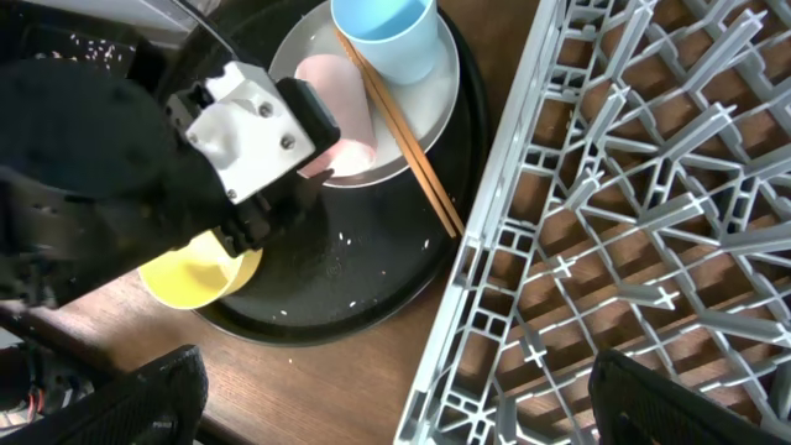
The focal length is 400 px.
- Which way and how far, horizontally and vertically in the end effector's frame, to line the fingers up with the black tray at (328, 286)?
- 0.060 metres left / 0.134 metres down
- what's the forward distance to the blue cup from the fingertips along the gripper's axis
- About 0.296 metres
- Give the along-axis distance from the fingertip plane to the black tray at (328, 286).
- About 0.236 metres
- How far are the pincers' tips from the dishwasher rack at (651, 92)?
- About 0.323 metres
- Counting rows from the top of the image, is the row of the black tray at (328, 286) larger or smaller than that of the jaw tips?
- Smaller
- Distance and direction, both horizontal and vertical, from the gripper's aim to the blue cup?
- 0.005 metres left / 0.081 metres up
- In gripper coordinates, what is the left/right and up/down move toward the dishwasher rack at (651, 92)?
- 0.199 metres right / 0.035 metres up
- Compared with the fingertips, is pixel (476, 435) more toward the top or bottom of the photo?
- Bottom
